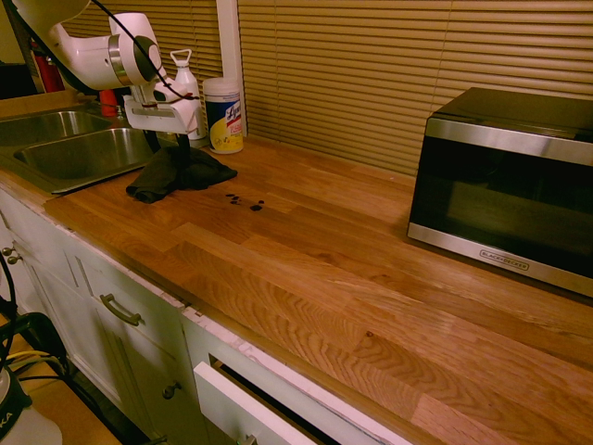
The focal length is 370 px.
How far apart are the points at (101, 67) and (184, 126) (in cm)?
19.8
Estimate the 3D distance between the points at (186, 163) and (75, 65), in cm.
31.5
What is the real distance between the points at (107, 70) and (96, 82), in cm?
3.5
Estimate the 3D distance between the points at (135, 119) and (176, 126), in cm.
13.4
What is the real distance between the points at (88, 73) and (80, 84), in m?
0.032
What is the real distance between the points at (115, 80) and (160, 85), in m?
0.118
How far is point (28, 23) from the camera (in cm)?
55.6
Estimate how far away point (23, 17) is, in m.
0.543
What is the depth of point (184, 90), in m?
0.829
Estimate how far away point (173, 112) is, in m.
0.831
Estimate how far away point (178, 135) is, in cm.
87.6
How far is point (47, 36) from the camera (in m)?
0.588
